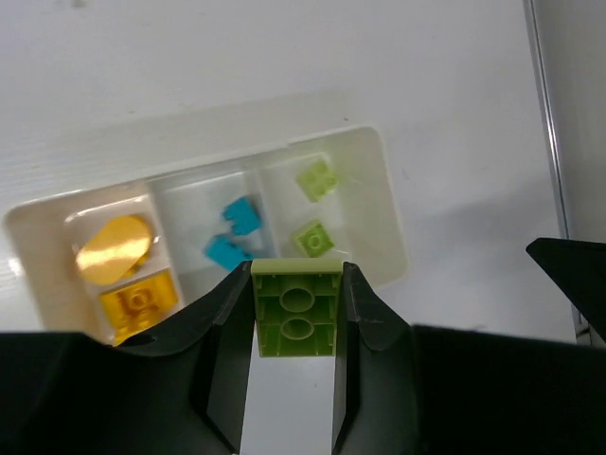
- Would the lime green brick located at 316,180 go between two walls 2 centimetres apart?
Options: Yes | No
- No
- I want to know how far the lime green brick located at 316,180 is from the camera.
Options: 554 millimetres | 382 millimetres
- 382 millimetres
